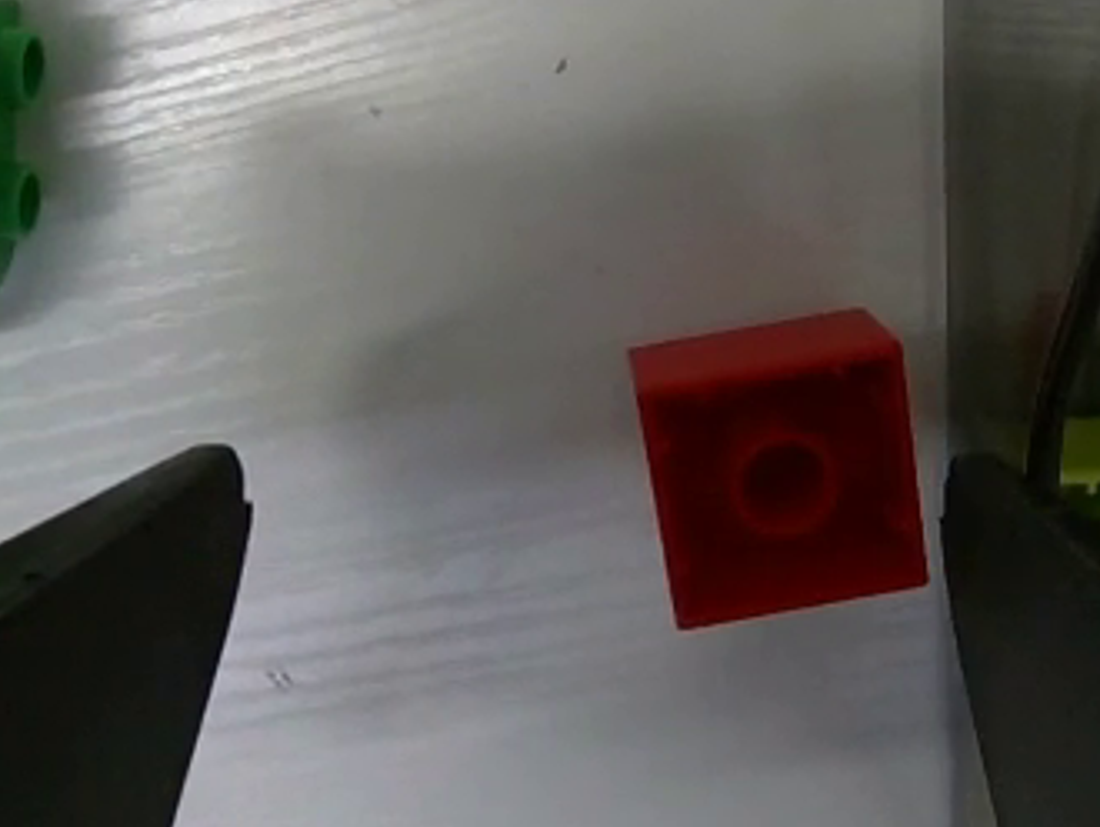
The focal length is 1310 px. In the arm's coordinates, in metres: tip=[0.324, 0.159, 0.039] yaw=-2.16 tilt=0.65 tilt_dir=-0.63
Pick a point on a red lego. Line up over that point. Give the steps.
Red lego: pixel (778, 428)
Spot straight below the gripper: (591, 415)
Gap right in the image ≈ 0.022 m
Gap up in the image ≈ 0.004 m
Image right, in the arm's axes = (cos(yaw), sin(yaw)) = (cos(-2.16), sin(-2.16)) = (-0.556, -0.831)
Image up, in the arm's axes = (-sin(yaw), cos(yaw)) = (0.831, -0.556)
Move = gap right × image right + gap up × image up = 0.022 × (-0.556, -0.831) + 0.004 × (0.831, -0.556) = (-0.009, -0.021) m
New position = tip + move = (0.324, 0.159) + (-0.009, -0.021) = (0.315, 0.138) m
Distance to move = √((-0.009)² + (-0.021)²) = 0.023 m
Lined up to begin with (within 0.02 m)? 0.023 ≥ 0.02, so no
